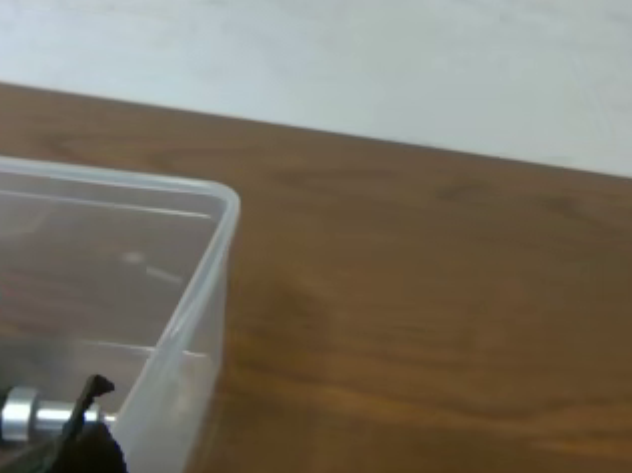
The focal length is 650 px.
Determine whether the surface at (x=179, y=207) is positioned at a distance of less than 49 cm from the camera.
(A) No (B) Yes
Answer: B
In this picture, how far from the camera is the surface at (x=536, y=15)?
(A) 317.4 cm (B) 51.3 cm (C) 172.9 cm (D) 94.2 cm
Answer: B
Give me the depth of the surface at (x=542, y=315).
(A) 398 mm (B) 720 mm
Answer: A
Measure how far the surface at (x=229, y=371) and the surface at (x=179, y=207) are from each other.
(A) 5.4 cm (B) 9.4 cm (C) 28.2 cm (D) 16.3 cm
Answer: B
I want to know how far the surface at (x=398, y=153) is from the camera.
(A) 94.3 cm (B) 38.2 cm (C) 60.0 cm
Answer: C
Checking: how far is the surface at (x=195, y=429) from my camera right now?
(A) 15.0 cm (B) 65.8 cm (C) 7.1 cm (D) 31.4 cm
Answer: D
